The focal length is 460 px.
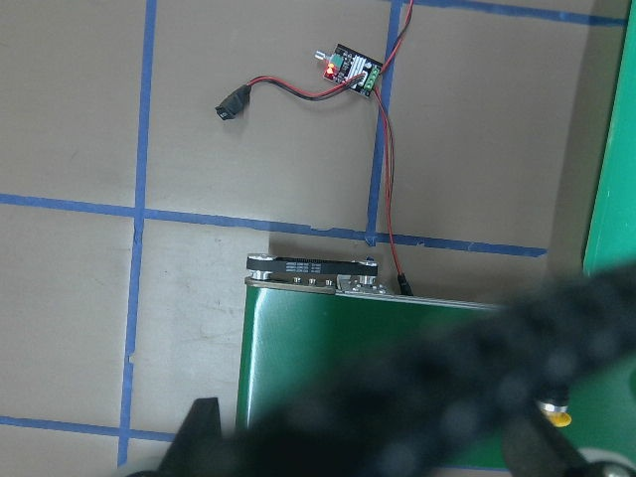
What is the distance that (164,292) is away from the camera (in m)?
0.479

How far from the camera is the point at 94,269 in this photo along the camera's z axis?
0.476 m

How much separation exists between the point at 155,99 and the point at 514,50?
361 millimetres

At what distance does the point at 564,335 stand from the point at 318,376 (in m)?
0.305

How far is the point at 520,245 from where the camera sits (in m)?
0.478

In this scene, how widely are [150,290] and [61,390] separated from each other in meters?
0.146

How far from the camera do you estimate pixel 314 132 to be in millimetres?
464

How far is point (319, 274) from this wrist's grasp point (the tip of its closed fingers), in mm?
272

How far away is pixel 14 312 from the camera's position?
1.575 ft

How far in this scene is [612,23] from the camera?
45.6 centimetres

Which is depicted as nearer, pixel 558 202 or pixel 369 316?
pixel 369 316

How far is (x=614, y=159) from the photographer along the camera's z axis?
1.493ft

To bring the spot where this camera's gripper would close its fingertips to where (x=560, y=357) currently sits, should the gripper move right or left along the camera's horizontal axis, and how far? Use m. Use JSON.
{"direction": "right", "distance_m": 0.055}

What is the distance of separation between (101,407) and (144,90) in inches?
13.18

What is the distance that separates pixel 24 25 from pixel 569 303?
53.4 cm

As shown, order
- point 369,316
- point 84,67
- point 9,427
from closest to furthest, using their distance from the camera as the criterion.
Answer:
point 369,316 → point 84,67 → point 9,427

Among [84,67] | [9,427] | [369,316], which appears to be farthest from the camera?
[9,427]

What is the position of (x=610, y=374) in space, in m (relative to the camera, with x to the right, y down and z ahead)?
(0.267, 0.123, 0.423)

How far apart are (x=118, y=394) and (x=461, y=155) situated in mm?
437

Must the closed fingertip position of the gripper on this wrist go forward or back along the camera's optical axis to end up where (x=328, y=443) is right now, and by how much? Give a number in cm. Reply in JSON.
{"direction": "back", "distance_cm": 5.2}

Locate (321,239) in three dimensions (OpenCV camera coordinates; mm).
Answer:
(1, 0, 475)

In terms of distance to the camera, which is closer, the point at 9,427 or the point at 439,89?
the point at 439,89

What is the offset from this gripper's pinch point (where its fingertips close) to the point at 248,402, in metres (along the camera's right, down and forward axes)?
(-0.077, 0.089, 0.256)

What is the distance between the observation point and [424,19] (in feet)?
1.489

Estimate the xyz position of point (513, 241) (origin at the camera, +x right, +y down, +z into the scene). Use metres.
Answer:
(0.199, 0.002, 0.477)

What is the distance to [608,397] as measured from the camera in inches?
16.70

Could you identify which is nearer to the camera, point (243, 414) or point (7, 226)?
point (243, 414)
